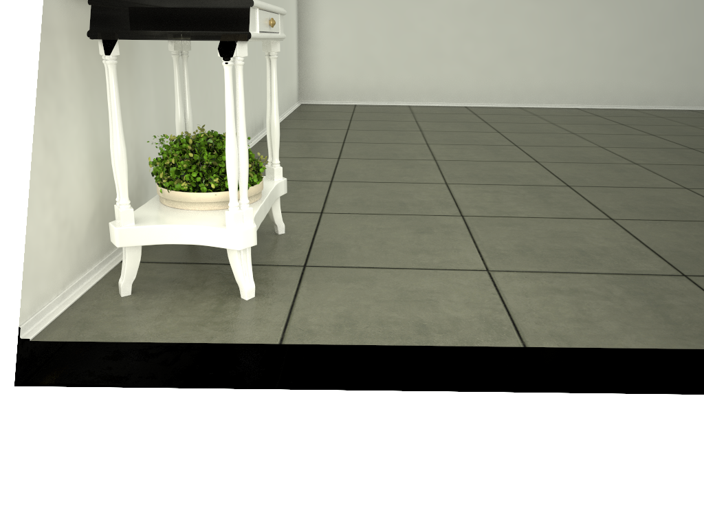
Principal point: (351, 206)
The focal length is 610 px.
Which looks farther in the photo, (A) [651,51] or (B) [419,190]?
(A) [651,51]

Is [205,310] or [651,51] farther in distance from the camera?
[651,51]

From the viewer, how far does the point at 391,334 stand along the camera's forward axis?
151 cm

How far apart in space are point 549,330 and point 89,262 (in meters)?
1.33

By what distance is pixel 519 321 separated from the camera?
159 cm

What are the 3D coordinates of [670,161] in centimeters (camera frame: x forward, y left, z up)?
(373, -196, 28)

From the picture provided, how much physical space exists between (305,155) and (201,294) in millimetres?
2128

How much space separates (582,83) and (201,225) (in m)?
5.88

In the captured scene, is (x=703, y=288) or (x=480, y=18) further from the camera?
(x=480, y=18)

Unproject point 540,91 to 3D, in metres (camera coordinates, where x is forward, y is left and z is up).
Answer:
(6.62, -2.06, 1.25)

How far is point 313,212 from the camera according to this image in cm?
255

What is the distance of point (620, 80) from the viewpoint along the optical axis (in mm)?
6552

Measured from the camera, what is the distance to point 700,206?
2.71m

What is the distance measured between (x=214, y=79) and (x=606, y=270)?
215cm

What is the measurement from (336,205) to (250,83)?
1.78 m

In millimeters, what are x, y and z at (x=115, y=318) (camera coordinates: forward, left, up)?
(1576, 613, -291)

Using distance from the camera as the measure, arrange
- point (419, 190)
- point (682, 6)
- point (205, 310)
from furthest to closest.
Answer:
1. point (682, 6)
2. point (419, 190)
3. point (205, 310)

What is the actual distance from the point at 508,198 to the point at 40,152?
6.51 ft

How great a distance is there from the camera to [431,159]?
12.2 feet

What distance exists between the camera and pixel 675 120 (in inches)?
223

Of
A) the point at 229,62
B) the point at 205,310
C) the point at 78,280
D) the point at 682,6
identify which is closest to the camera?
the point at 229,62

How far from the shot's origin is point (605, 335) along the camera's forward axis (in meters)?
1.51

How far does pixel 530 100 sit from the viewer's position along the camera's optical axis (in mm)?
6648
